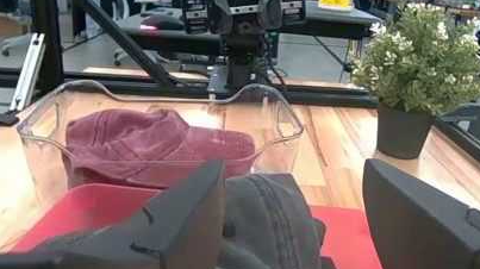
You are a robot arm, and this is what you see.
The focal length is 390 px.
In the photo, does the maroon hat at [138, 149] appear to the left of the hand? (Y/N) Y
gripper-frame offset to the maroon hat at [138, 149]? 12.6 centimeters to the left, then 10.7 centimeters down, then 23.1 centimeters forward
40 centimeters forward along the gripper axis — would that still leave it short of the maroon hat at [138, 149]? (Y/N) N
